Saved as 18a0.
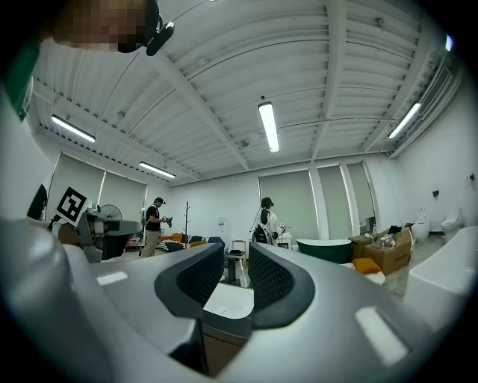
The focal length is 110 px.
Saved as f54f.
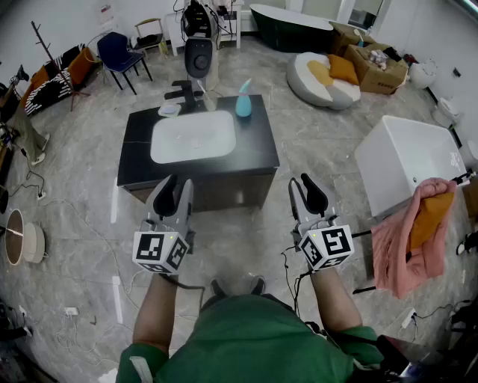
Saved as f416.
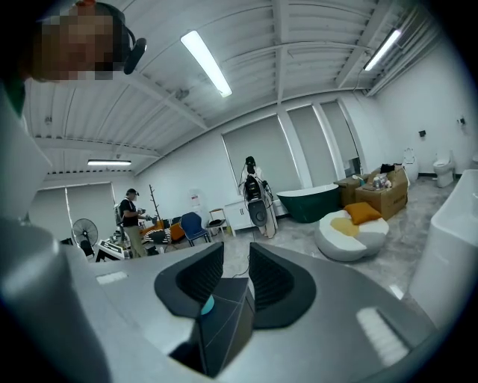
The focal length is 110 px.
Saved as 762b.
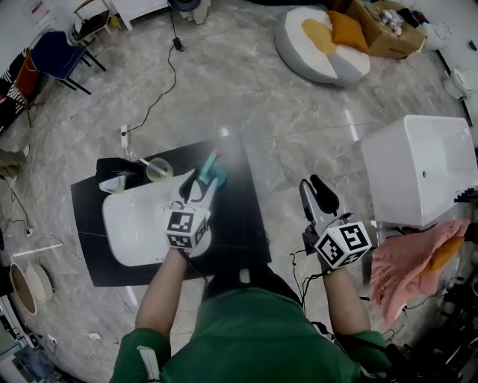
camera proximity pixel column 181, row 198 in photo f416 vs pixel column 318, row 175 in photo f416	pixel column 318, row 175 in photo f416
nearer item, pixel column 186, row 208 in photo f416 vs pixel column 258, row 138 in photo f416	pixel column 258, row 138 in photo f416
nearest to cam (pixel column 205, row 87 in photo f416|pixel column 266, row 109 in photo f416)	pixel column 205, row 87 in photo f416
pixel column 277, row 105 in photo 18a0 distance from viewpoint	1.90 meters
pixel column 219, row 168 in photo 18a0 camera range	4.38 meters
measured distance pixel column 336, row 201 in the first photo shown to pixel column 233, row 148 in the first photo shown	3.66 meters
